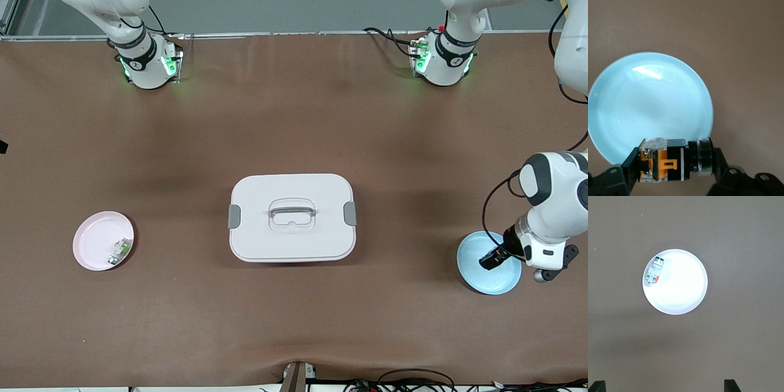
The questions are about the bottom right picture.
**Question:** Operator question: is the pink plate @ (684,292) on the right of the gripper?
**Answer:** Yep.

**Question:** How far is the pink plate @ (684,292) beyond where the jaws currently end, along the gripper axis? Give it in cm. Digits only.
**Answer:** 42.9

